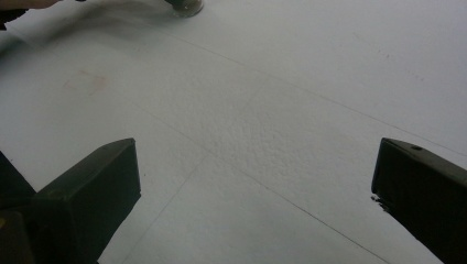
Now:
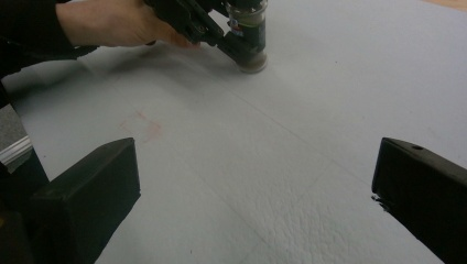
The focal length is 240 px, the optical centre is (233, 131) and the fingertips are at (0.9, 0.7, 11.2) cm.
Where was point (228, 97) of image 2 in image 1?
[169, 41]
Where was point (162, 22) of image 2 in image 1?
out of view
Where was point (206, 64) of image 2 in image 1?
[145, 15]
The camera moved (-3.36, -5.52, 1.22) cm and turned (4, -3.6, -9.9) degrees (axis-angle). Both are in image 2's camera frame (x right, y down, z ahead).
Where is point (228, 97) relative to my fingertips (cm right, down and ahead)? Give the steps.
In image 1: (169, 41)
Lens distortion: small
With the camera's turn undone = (169, 41) rotated by (-4, 3.6, 9.9) degrees = (200, 53)
Parallax in y = 53 − 97 = -44 px
Pixels from centre = 53 − 131 = -78 px
Depth = (focal length × move down − pixels from centre × move ahead) / parallax = (240 × (-5.52) − (-78) × 1.22) / (-44) = (-1324.8 − (-95.16)) / (-44) = -1229.64 / (-44) = 27.9 cm
Right of the camera = (x − centre x) × depth / focal length = (228 − 233) × 27.9 / 240 = -0.6 cm
Down from the camera = (y − centre y) × depth / focal length = (97 − 131) × 27.9 / 240 = -4.0 cm
Offset = (right, down, depth) − fingertips = (-0.6, -4.0, 27.9) − (0.9, 0.7, 11.2) = (-1.5, -4.7, 16.7) cm
Is that point where the fingertips would close? no
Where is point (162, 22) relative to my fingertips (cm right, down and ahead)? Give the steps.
In image 1: out of view, so can't triangulate
Depth ≈ 25.1 cm
Right of the camera = (x − centre x) × depth / focal length = (162 − 233) × 25.1 / 240 = -7.4 cm
Down from the camera = (y − centre y) × depth / focal length = (22 − 131) × 25.1 / 240 = -11.4 cm
Offset = (right, down, depth) − fingertips = (-7.4, -11.4, 25.1) − (0.9, 0.7, 11.2) = (-8.3, -12.1, 13.9) cm
Is that point where the fingertips would close? no
